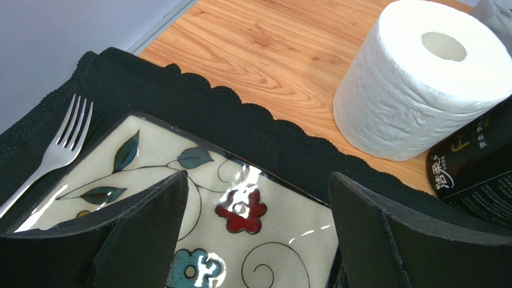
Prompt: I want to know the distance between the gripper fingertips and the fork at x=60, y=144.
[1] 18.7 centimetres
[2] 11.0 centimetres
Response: [1] 18.7 centimetres

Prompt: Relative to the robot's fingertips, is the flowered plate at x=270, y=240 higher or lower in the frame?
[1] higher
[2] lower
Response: [2] lower

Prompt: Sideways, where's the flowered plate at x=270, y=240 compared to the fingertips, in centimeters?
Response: Right 0.9 centimetres.

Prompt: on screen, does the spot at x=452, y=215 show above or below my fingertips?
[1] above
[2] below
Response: [2] below

